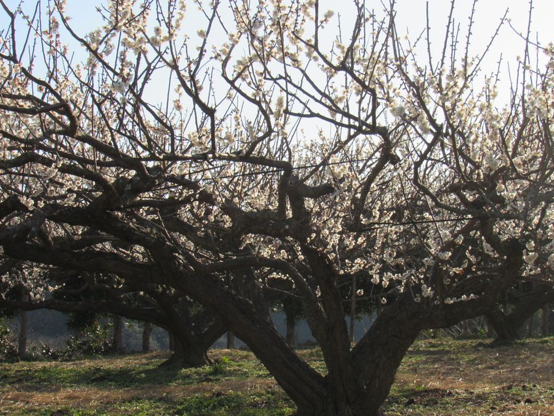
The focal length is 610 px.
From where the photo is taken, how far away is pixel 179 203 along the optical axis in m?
5.24

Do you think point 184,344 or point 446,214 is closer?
point 446,214

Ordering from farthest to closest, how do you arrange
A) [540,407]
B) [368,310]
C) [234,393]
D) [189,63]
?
[368,310] > [234,393] > [540,407] > [189,63]

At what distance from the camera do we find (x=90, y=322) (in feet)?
63.5

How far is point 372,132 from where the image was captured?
14.5 ft

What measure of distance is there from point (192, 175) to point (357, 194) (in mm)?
1715

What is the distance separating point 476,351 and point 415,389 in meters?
5.54

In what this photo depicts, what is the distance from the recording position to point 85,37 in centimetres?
452

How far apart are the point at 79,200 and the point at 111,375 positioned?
5401 mm

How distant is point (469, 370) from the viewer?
9985mm

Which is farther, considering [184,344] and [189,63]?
[184,344]

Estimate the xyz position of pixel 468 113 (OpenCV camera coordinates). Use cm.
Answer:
(156, -77, 490)

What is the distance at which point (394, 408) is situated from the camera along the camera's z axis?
676cm

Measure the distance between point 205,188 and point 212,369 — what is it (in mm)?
6362

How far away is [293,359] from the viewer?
597 centimetres

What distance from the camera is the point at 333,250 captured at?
6.48 m

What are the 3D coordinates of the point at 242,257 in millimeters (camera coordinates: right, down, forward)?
(-313, 453, 5639)

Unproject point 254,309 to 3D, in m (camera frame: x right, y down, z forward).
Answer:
(-0.23, 1.03, 6.18)

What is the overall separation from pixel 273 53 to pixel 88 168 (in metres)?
1.75

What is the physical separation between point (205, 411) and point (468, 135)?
4.34m

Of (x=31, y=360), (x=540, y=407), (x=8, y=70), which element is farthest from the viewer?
(x=31, y=360)

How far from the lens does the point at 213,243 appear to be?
6229mm

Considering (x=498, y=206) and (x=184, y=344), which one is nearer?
(x=498, y=206)
